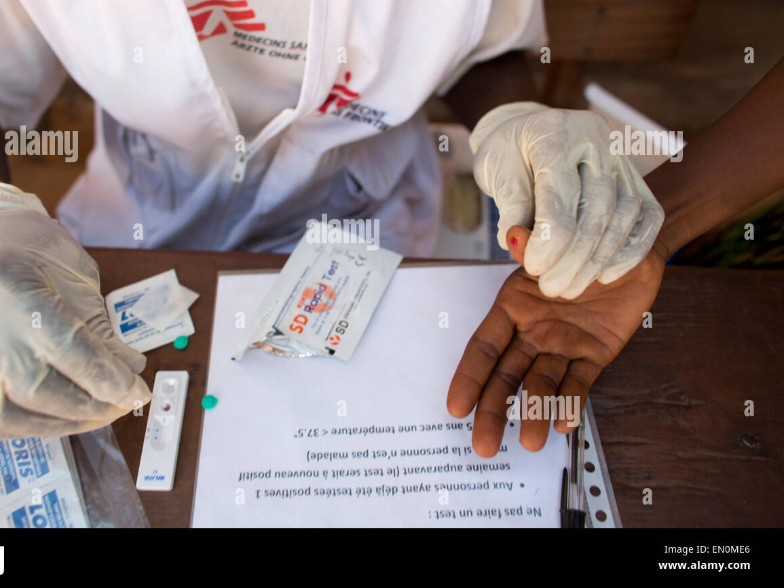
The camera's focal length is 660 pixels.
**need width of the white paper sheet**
Roughly 0.210 m

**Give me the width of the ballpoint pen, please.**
Roughly 0.012 m

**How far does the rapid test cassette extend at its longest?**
Roughly 0.070 m

